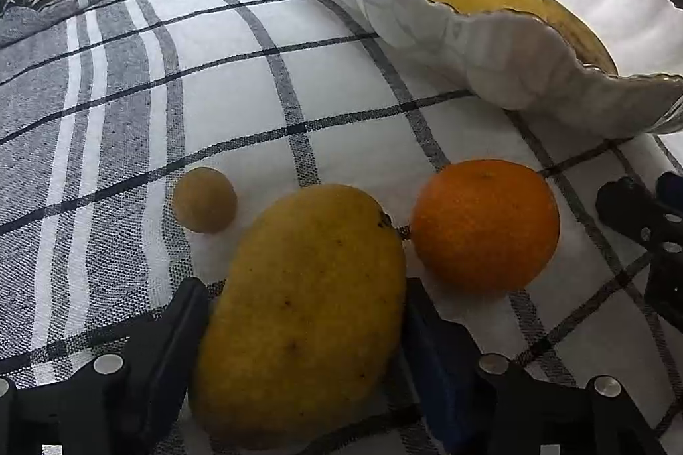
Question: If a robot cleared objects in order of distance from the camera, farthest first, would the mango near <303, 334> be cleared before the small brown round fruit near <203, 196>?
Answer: No

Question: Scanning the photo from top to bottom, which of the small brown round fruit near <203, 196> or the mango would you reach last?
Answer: The mango

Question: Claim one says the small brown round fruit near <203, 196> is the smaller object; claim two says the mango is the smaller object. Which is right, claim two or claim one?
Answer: Claim one

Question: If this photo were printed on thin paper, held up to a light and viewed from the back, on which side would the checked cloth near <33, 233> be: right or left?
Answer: Right

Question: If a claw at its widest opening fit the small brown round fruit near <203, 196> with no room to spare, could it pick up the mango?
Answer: No

